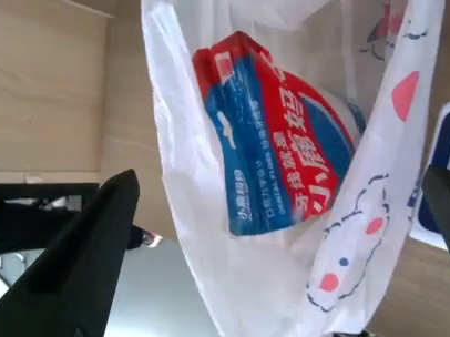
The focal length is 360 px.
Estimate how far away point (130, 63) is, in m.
0.58
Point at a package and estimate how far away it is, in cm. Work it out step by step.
Pixel: (274, 132)
Opposite edges: (270, 55), (306, 219)
Apparent size = √((306 − 270)² + (219 − 55)²) = 168 px
Real size ≈ 13.5 cm
Distance = focal length × real size ÷ apparent size = 360 × 13.5 ÷ 168 = 28.9 cm
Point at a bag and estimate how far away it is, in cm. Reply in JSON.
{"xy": [384, 232], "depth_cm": 24.4}
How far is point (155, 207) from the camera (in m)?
0.55
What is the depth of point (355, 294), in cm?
25.6
